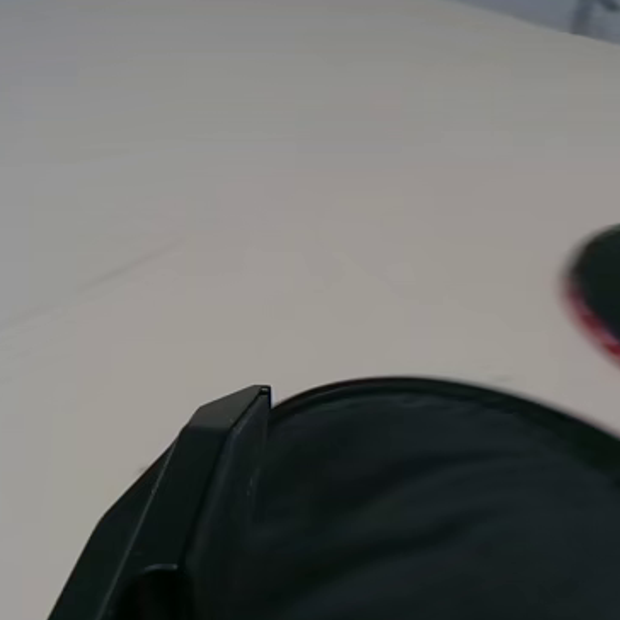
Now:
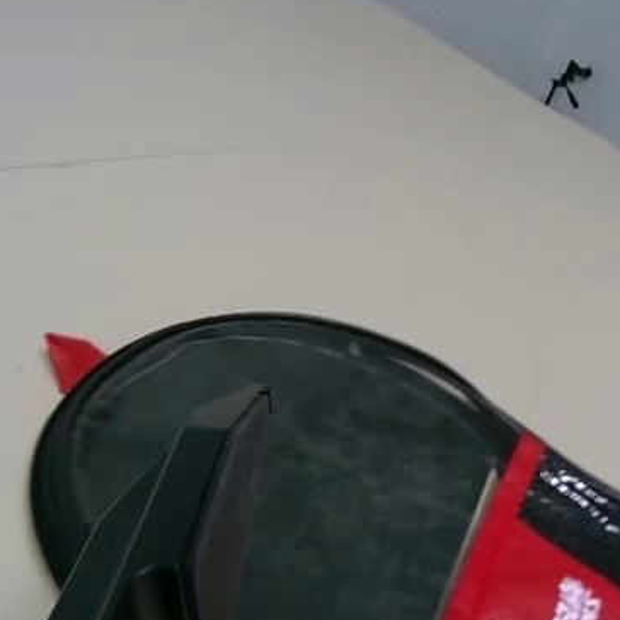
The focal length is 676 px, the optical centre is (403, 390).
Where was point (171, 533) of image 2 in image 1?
on the gripper
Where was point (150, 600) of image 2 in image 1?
on the gripper
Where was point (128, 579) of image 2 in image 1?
on the gripper
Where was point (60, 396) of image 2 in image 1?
hidden
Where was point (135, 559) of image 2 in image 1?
on the gripper
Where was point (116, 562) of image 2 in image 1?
on the gripper
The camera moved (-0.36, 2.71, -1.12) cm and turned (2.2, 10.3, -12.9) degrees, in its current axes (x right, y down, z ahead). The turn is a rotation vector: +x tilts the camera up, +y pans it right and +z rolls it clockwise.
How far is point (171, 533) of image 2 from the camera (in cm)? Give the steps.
In image 1: it moves with the camera, so can't triangulate
Estimated depth ≈ 8.1 cm
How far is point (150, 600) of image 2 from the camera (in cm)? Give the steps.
In image 1: it moves with the camera, so can't triangulate
Estimated depth ≈ 7.8 cm
